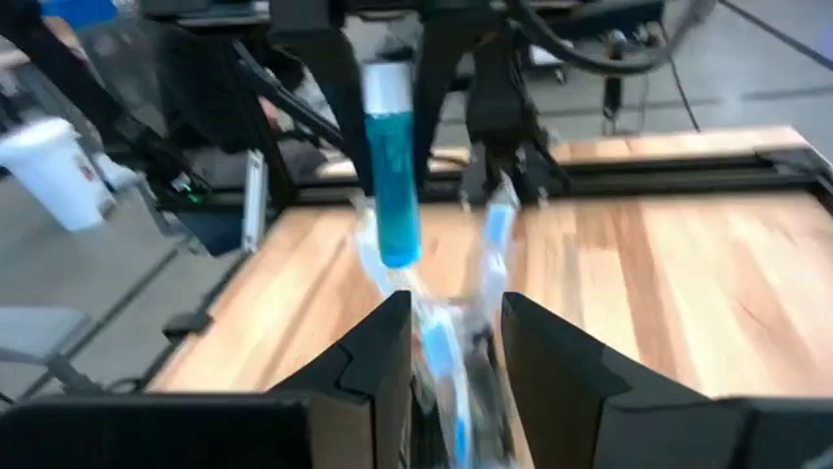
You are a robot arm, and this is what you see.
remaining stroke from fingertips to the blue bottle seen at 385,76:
8.9 cm.
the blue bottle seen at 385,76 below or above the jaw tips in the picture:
Above.
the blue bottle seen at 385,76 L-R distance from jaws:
Left by 2.3 cm.
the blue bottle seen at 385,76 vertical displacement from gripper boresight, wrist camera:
Up by 5.6 cm.
